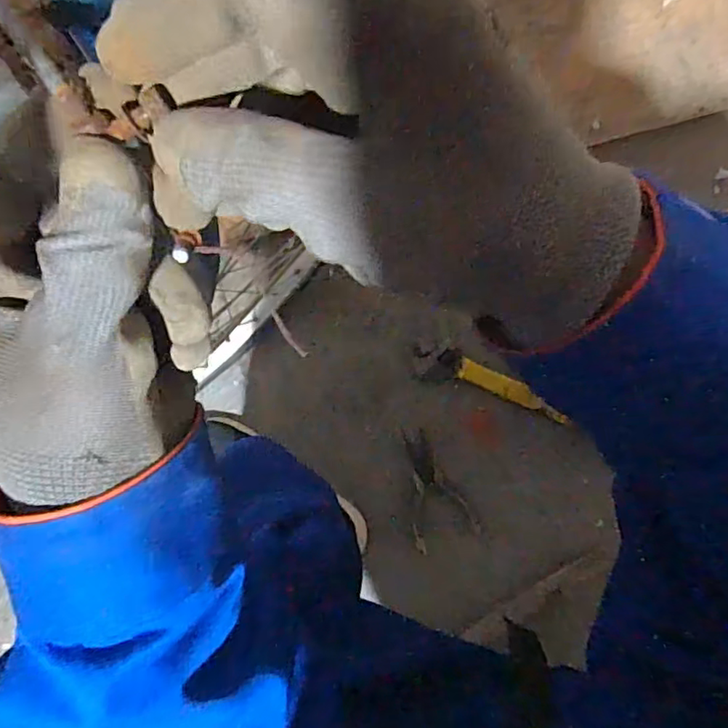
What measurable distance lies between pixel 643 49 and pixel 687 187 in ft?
0.597

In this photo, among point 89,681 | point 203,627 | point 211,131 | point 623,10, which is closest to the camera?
point 211,131

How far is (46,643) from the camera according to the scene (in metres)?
0.199

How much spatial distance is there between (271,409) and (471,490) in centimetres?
28.7

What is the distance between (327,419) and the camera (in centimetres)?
79.7

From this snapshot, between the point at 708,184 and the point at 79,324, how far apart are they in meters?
0.803

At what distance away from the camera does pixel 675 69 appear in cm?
71.1

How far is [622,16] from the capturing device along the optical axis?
71.7cm

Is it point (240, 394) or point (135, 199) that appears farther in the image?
point (240, 394)

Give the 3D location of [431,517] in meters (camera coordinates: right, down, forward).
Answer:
(0.088, 0.202, 0.782)

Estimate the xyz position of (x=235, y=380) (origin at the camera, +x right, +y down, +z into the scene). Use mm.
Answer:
(-179, 22, 799)

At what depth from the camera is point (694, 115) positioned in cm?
72.9

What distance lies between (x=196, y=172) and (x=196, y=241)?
0.044 m

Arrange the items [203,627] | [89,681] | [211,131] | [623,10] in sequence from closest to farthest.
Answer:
[211,131]
[89,681]
[203,627]
[623,10]

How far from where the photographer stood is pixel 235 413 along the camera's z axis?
2.616 ft

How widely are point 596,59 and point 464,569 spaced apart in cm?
67.2

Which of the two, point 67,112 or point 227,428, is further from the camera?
point 227,428

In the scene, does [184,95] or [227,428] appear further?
[227,428]

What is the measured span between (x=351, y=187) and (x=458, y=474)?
2.207ft

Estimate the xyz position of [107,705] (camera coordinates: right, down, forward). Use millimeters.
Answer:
(-85, 112, 197)

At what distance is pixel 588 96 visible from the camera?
72.6 centimetres

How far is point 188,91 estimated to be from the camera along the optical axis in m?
0.169

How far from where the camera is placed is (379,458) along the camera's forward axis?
791 millimetres
